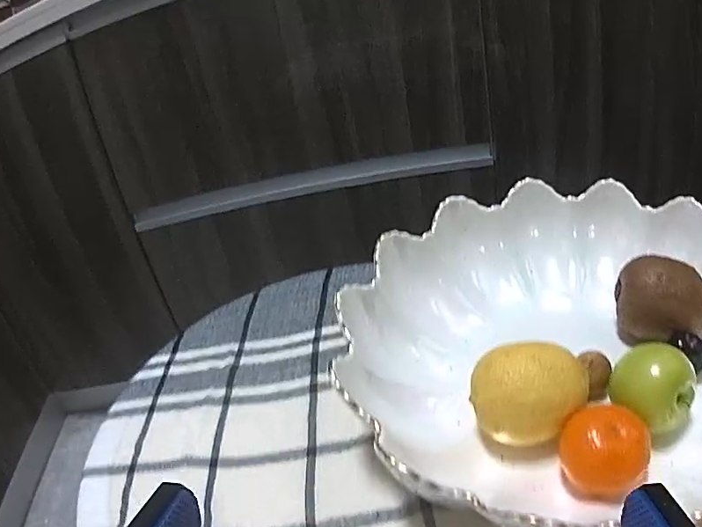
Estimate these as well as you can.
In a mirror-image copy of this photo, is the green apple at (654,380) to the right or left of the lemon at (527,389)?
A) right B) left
B)

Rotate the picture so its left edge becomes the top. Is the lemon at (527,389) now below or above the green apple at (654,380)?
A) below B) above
B)

